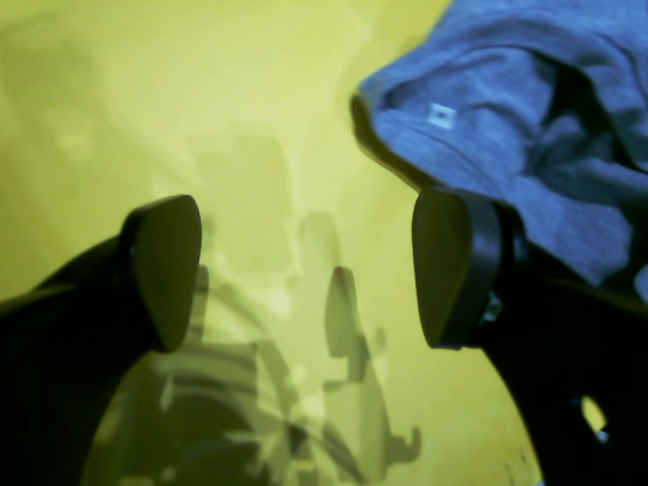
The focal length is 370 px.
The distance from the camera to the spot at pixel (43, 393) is 5.6 centimetres.
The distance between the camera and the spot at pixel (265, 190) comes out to 20.3 centimetres.
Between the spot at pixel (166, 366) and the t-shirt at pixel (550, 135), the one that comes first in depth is the spot at pixel (166, 366).
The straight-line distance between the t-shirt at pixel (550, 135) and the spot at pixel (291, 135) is 17.3 centimetres.
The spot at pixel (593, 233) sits 22.4 centimetres from the camera.
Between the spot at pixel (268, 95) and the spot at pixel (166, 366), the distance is 15.8 centimetres.
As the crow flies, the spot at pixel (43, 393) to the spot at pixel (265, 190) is 15.7 centimetres.
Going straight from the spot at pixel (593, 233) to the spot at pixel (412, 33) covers 16.8 centimetres.
